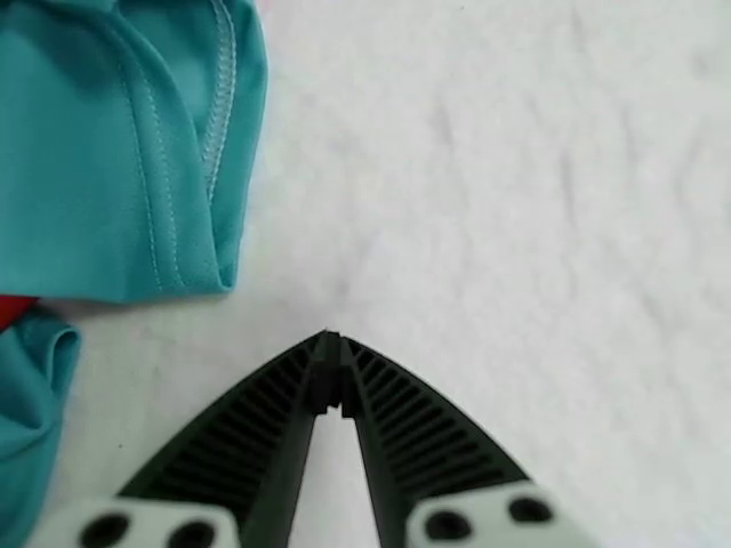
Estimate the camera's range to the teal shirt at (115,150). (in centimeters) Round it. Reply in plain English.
The camera sees the teal shirt at (115,150) at a depth of 14 centimeters.

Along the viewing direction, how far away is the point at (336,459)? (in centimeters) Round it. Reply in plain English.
The point at (336,459) appears at a camera distance of 14 centimeters.

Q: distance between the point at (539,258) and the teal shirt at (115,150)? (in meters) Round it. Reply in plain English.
The teal shirt at (115,150) lies at a distance from the point at (539,258) of about 0.12 meters.

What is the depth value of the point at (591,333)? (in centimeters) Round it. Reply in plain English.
The camera sees the point at (591,333) at a depth of 14 centimeters.

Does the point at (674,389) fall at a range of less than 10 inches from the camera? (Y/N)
Y

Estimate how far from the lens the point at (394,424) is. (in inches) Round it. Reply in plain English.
The point at (394,424) is at a depth of 4 inches.

